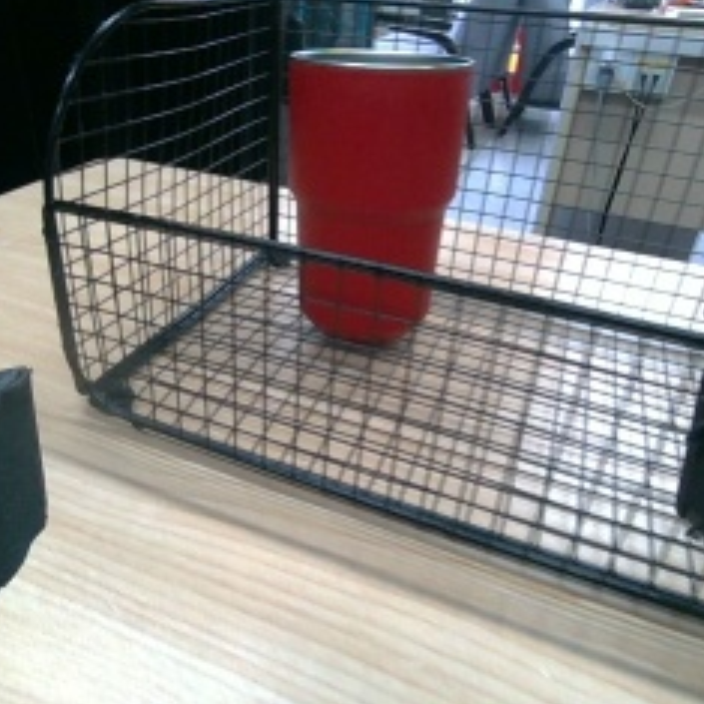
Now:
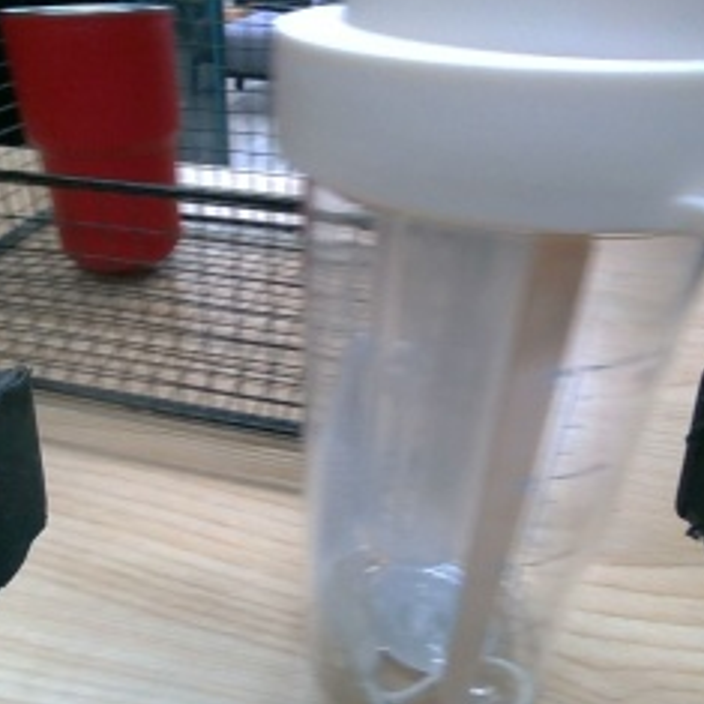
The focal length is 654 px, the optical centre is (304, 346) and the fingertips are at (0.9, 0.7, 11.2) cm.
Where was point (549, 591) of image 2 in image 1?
out of view
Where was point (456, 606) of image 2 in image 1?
out of view
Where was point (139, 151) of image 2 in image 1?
[406, 223]
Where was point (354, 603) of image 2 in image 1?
out of view
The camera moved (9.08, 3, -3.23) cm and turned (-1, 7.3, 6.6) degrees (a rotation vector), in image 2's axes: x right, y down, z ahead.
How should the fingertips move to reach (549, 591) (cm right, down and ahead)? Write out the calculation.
Same point in image 1: out of view, so can't triangulate
Estimated depth ≈ 20.4 cm
Right of the camera = (x − centre x) × depth / focal length = (549 − 304) × 20.4 / 654 = 7.6 cm
Down from the camera = (y − centre y) × depth / focal length = (591 − 346) × 20.4 / 654 = 7.6 cm
From the fingertips = (right, down, depth) − fingertips = (7.6, 7.6, 20.4) − (0.9, 0.7, 11.2) = (6.7, 6.9, 9.2) cm
Between the fingers? no
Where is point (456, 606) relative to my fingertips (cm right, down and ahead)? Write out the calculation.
Same point in image 1: out of view, so can't triangulate
Estimated depth ≈ 15.3 cm
Right of the camera = (x − centre x) × depth / focal length = (456 − 304) × 15.3 / 654 = 3.6 cm
Down from the camera = (y − centre y) × depth / focal length = (606 − 346) × 15.3 / 654 = 6.1 cm
From the fingertips = (right, down, depth) − fingertips = (3.6, 6.1, 15.3) − (0.9, 0.7, 11.2) = (2.7, 5.4, 4.1) cm
Between the fingers? no
